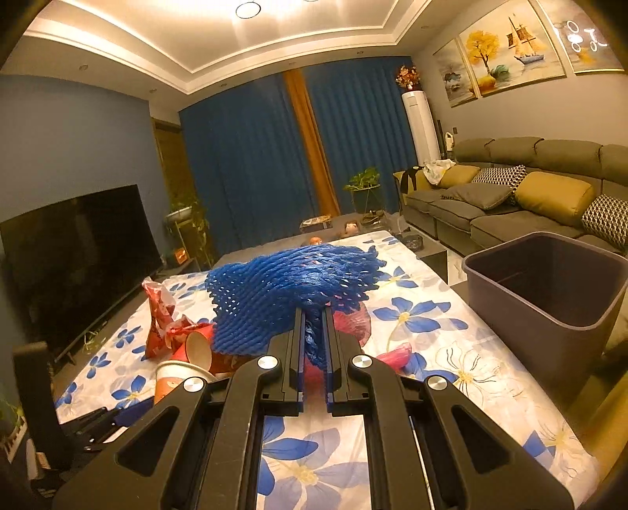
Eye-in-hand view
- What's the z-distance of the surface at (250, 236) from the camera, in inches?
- 136.2 inches
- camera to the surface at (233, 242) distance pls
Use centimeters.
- 347.7 centimeters
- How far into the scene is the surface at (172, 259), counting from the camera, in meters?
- 1.975 meters
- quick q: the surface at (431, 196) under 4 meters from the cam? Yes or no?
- yes
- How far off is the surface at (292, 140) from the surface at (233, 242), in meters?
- 1.693 meters
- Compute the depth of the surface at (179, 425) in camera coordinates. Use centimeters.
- 4.8 centimeters
